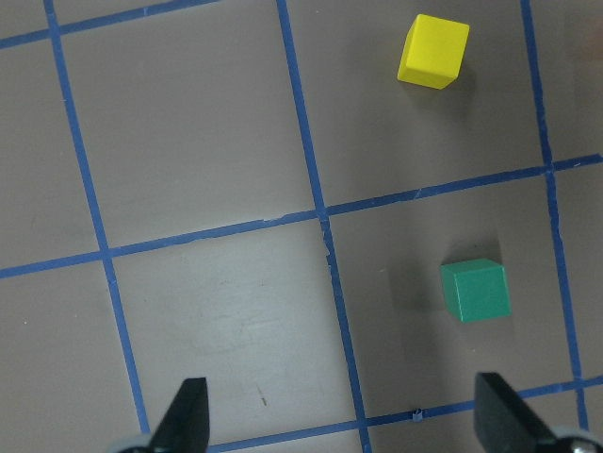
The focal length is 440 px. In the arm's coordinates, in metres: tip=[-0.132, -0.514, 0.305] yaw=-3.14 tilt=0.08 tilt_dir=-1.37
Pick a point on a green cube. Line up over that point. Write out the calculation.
Green cube: pixel (475, 290)
Spot straight below the gripper: (322, 270)
Offset right in the picture ≈ 0.146 m
Offset up in the picture ≈ -0.015 m
Picture right, in the arm's axes = (cos(yaw), sin(yaw)) = (cos(-3.14), sin(-3.14)) = (-1.000, -0.002)
Picture up, in the arm's axes = (-sin(yaw), cos(yaw)) = (0.002, -1.000)
Move = offset right × picture right + offset up × picture up = 0.146 × (-1.000, -0.002) + (-0.015) × (0.002, -1.000) = (-0.146, 0.015) m
Goal = tip + move = (-0.132, -0.514) + (-0.146, 0.015) = (-0.278, -0.499) m
Distance to move = √((-0.146)² + 0.015²) = 0.147 m
Lined up before the move (within 0.02 m)? 0.147 ≥ 0.02, so no
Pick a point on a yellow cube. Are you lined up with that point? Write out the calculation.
Yellow cube: pixel (432, 53)
Spot straight below the gripper: (322, 270)
Offset right in the picture ≈ 0.103 m
Offset up in the picture ≈ 0.206 m
Picture right, in the arm's axes = (cos(yaw), sin(yaw)) = (cos(-3.14), sin(-3.14)) = (-1.000, -0.002)
Picture up, in the arm's axes = (-sin(yaw), cos(yaw)) = (0.002, -1.000)
Move = offset right × picture right + offset up × picture up = 0.103 × (-1.000, -0.002) + 0.206 × (0.002, -1.000) = (-0.103, -0.206) m
Goal = tip + move = (-0.132, -0.514) + (-0.103, -0.206) = (-0.235, -0.720) m
Distance to move = √((-0.103)² + (-0.206)²) = 0.230 m
Lined up (within 0.02 m)? 0.230 ≥ 0.02, so no
